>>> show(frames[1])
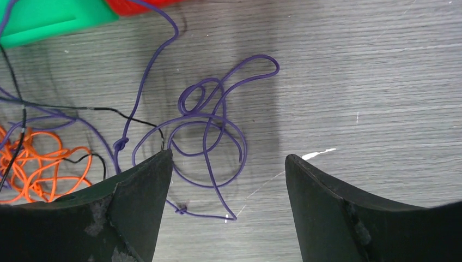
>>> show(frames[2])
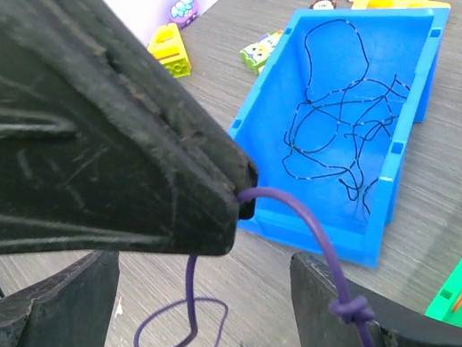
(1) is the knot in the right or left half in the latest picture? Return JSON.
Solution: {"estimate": "right"}
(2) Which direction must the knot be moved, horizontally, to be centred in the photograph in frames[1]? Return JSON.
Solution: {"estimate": "right"}
